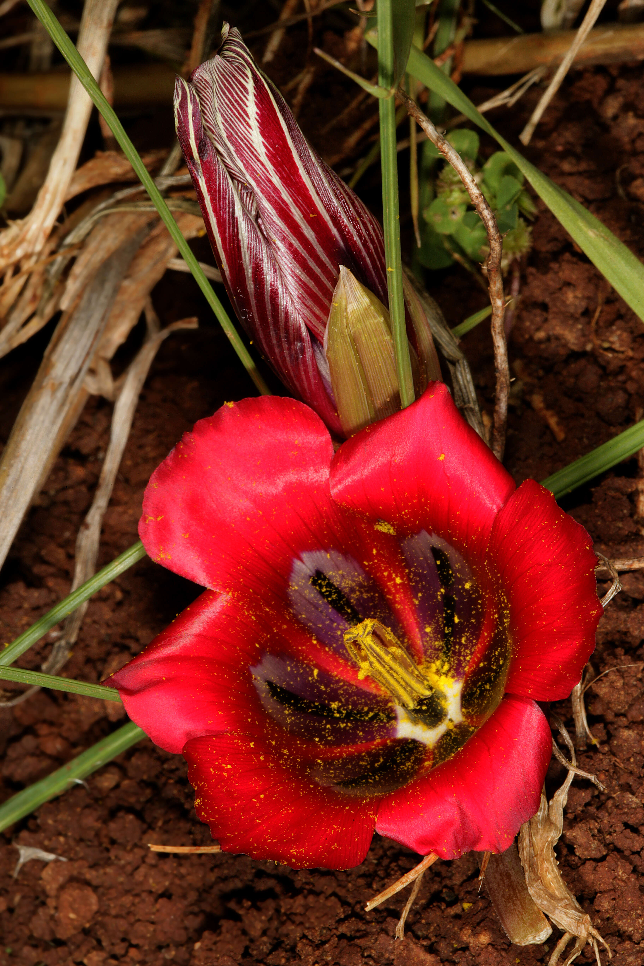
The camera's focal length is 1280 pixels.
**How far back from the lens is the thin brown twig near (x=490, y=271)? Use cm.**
14.5 centimeters

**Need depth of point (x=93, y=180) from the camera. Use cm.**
18.9 centimeters

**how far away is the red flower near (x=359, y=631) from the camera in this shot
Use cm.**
14.7 centimeters

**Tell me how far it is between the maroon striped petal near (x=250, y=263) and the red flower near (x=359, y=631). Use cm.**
4.5 centimeters

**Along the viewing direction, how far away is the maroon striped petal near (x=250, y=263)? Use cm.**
14.9 centimeters

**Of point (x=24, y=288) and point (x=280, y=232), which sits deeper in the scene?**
Point (x=24, y=288)

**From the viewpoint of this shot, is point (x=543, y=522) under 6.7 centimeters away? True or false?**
False

